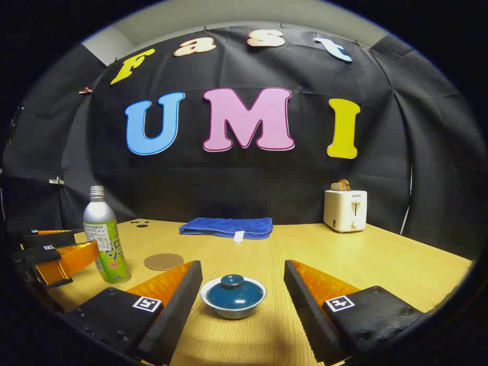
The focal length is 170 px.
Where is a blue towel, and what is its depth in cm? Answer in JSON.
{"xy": [217, 227], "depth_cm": 66.0}
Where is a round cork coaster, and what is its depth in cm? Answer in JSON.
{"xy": [162, 262], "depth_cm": 33.8}
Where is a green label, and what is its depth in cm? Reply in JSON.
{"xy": [102, 230], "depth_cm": 17.6}
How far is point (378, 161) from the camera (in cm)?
59.2
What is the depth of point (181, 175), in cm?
72.1
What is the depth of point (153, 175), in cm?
72.3
